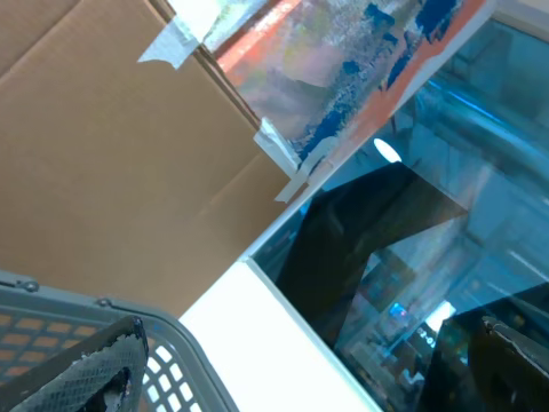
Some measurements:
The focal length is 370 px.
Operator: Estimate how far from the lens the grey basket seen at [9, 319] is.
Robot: 39.0cm
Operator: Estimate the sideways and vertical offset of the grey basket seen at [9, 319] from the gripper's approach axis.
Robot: 31.4cm left / 20.7cm down
